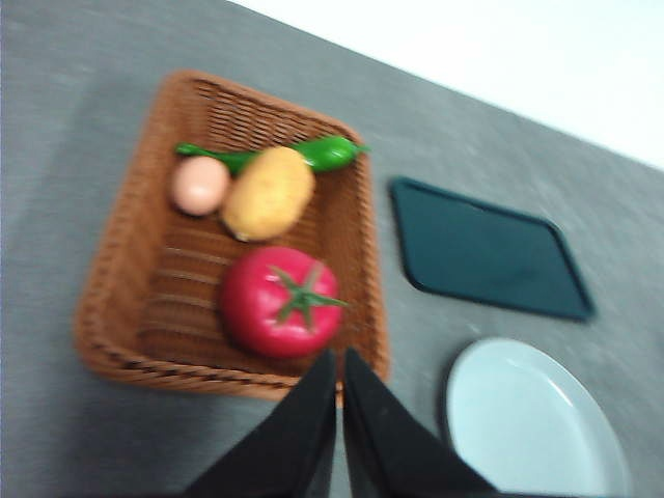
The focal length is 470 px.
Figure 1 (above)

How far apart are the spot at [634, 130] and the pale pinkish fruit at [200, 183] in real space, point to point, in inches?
34.1 inches
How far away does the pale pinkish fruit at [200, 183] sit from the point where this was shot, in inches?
14.6 inches
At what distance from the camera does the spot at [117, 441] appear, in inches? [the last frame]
11.2 inches
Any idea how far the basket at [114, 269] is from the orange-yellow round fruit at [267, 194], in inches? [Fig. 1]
4.9 inches
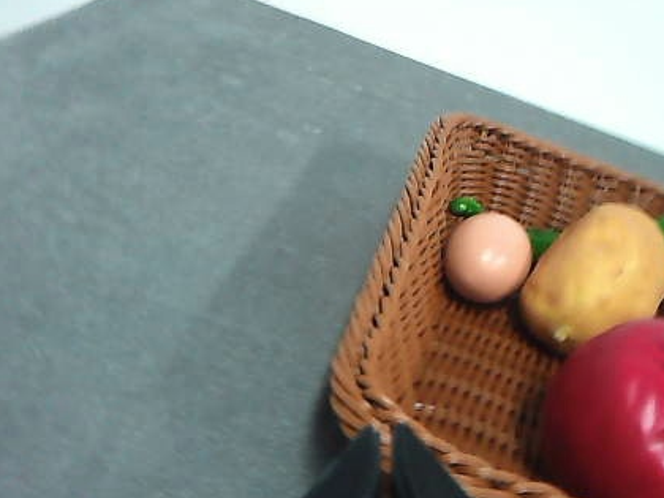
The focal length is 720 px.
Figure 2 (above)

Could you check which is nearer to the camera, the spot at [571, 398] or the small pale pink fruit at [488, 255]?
the spot at [571, 398]
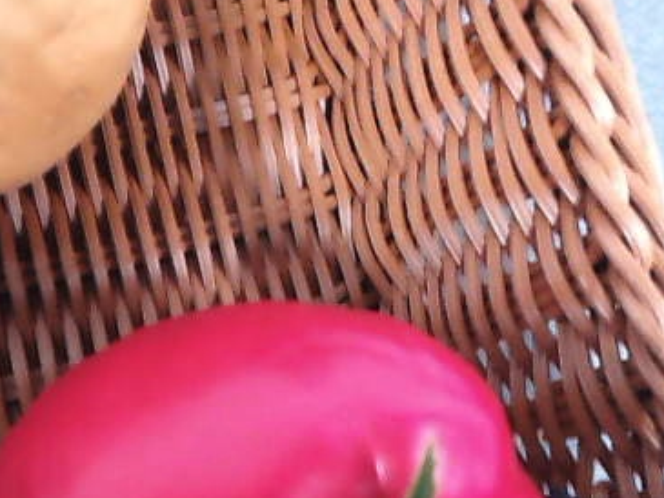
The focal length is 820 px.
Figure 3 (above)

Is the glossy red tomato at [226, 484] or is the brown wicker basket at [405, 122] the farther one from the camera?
the brown wicker basket
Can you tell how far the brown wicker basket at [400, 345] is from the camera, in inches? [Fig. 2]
10.9 inches
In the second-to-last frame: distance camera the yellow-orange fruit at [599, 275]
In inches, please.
12.3 inches
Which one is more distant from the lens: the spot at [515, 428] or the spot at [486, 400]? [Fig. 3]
the spot at [515, 428]
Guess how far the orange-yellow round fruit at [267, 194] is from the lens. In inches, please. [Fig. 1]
14.3 inches
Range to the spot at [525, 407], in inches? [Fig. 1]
17.2 inches
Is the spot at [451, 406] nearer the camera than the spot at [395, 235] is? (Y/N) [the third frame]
Y
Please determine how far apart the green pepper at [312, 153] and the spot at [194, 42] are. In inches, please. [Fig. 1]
9.7 inches
